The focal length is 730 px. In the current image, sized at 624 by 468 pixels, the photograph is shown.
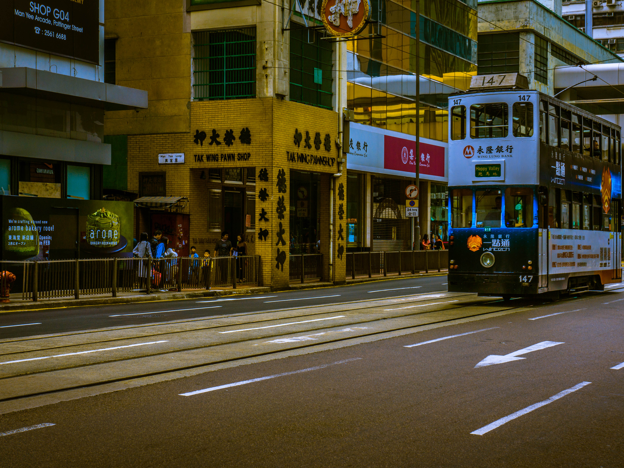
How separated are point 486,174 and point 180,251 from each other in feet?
38.2

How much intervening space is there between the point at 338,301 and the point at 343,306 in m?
1.53

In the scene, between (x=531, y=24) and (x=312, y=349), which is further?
(x=531, y=24)

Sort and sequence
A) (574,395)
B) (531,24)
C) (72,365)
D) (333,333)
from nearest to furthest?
(574,395), (72,365), (333,333), (531,24)

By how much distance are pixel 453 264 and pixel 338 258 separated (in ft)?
30.1

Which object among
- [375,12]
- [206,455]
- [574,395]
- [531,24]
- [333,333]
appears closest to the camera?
[206,455]

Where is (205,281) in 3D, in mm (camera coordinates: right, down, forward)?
(-2998, 1340, 20707)

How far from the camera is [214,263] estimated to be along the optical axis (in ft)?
68.7

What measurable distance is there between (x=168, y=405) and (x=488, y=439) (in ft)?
9.78

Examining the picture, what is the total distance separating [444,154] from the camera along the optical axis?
121 feet

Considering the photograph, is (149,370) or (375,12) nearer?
(149,370)

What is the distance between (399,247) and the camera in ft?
113

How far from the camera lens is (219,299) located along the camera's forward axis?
1923 cm

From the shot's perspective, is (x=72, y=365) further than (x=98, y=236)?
No

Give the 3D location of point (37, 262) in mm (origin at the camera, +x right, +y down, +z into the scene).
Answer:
(-6196, 645, 16695)

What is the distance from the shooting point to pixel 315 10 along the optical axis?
995 inches

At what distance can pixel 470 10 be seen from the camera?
130 ft

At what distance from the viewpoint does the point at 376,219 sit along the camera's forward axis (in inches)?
1273

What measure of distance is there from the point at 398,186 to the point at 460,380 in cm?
2628

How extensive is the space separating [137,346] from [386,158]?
861 inches

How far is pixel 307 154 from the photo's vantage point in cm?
2488

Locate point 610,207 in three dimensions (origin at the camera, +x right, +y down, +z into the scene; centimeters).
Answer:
(865, -77, 2110)

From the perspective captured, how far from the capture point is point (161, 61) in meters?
24.9
